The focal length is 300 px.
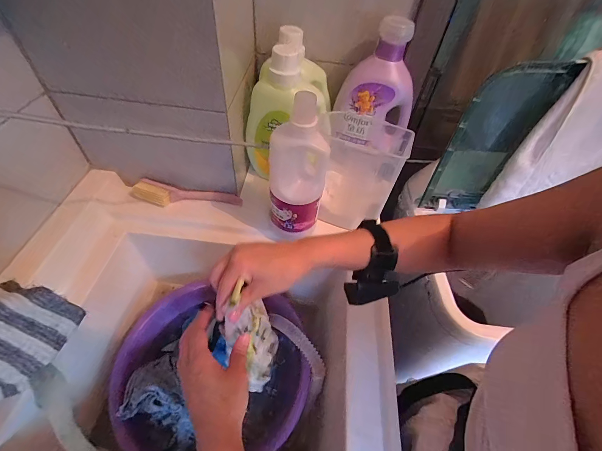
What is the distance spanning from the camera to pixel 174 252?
2.068 ft

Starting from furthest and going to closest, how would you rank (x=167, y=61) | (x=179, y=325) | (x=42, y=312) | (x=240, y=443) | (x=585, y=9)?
(x=585, y=9) > (x=179, y=325) > (x=167, y=61) > (x=240, y=443) > (x=42, y=312)

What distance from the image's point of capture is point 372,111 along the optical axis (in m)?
0.628

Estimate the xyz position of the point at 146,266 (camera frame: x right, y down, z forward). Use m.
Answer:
(-0.344, 0.091, 0.659)

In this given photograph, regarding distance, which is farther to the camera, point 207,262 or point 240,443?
point 207,262

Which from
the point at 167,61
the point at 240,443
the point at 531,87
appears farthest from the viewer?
the point at 531,87

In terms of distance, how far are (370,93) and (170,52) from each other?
0.370 m

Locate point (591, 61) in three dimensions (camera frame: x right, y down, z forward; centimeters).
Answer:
(45.4, -25.7, 46.2)

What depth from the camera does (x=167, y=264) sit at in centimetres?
66.1

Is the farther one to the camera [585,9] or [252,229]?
[585,9]

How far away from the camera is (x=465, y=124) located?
562mm

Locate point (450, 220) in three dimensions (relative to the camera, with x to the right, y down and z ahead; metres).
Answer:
(0.190, -0.006, 0.377)

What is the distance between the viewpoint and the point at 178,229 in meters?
0.606

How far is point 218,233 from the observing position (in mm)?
608

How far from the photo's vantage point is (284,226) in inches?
22.11

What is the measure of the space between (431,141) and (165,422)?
0.948 m

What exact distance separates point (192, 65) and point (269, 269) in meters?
0.345

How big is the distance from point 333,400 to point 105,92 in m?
0.690

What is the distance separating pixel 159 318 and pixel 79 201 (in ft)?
0.889

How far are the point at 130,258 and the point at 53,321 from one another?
0.420 meters

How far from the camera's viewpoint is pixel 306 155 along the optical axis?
45.4cm

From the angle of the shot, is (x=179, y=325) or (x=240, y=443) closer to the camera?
(x=240, y=443)

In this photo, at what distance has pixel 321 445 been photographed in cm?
52.1
